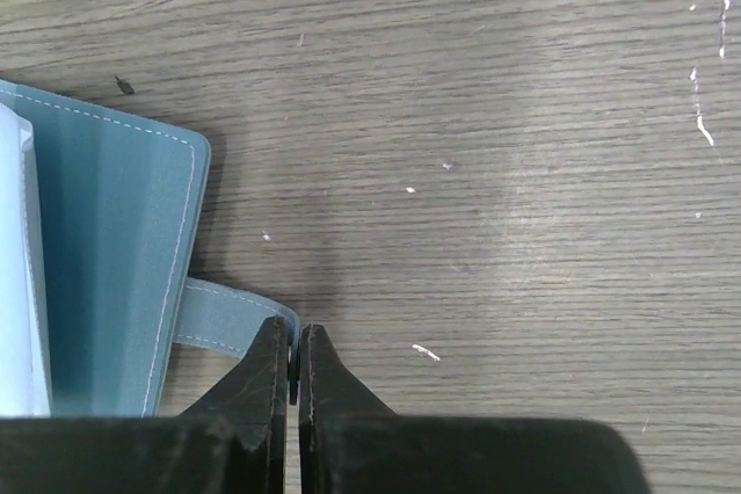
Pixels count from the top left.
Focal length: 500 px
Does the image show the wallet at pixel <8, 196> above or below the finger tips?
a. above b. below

a

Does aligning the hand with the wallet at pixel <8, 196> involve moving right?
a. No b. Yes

a

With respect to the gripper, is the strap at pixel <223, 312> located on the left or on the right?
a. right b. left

b

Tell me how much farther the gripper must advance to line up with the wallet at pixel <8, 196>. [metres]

0.023 metres.

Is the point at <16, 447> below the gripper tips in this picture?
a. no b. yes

b

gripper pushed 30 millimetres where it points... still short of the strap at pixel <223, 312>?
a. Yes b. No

b

